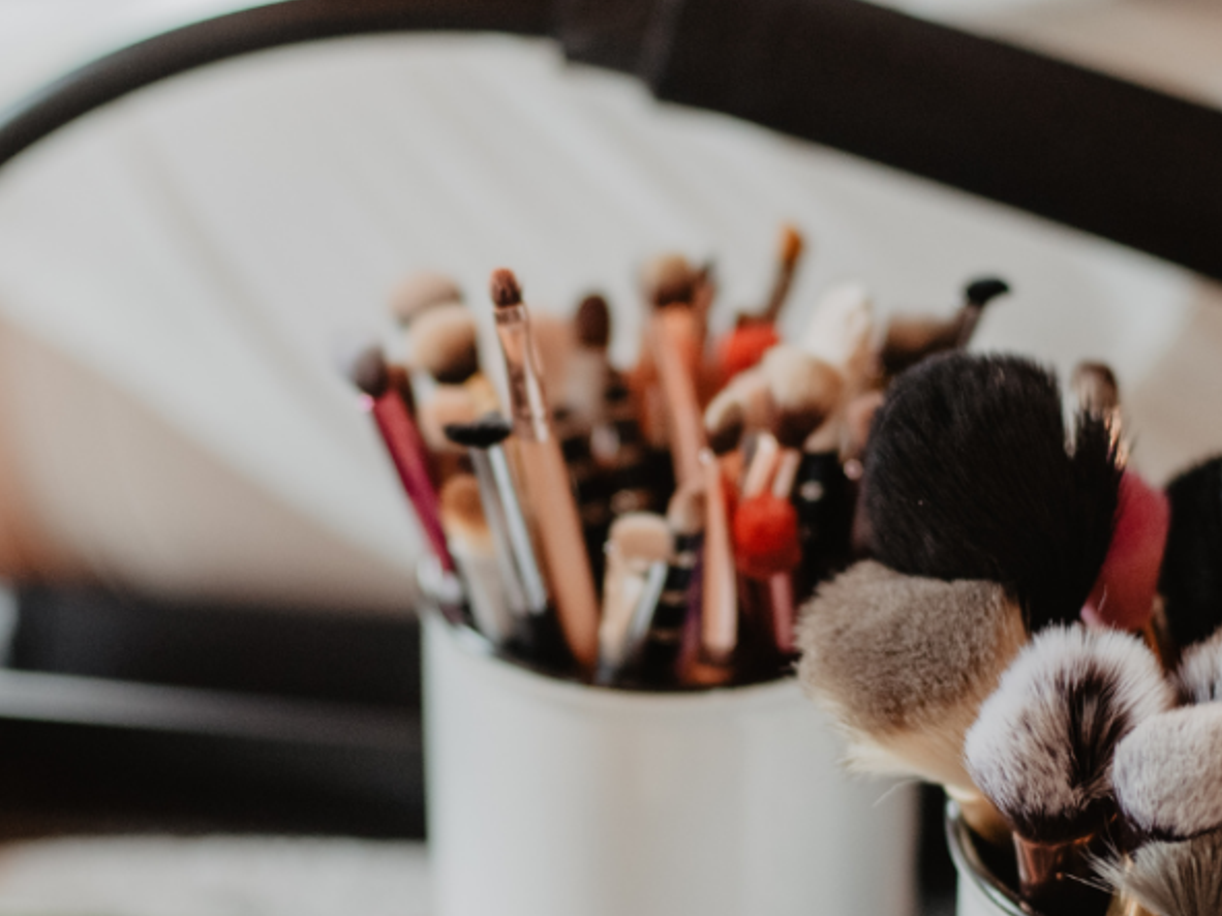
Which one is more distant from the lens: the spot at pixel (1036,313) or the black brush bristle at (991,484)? spot at pixel (1036,313)
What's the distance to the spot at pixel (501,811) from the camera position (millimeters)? 749
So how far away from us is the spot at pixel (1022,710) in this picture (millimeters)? 614
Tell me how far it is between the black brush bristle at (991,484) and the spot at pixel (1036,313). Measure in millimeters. 322
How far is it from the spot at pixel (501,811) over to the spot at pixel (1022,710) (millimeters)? 166
